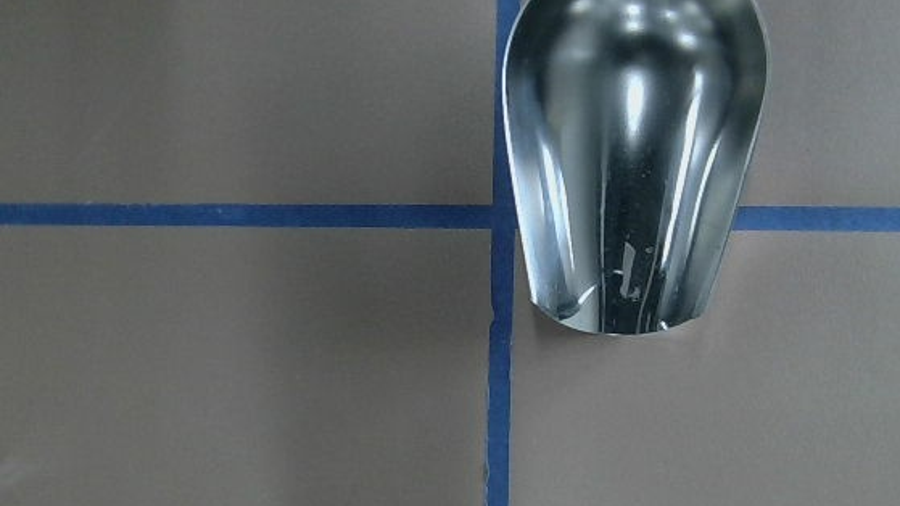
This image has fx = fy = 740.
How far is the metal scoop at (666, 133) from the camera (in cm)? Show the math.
Actual span ≈ 9.3 cm
Edge pixels: (506, 133), (755, 133)
Span in the image = 755 − 506 = 249 px
Distance = focal length × actual span ÷ span in the image = 740 × 9.3 ÷ 249 = 27.6 cm
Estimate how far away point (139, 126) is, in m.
0.34
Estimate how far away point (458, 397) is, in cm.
32.5
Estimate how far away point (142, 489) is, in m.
0.34
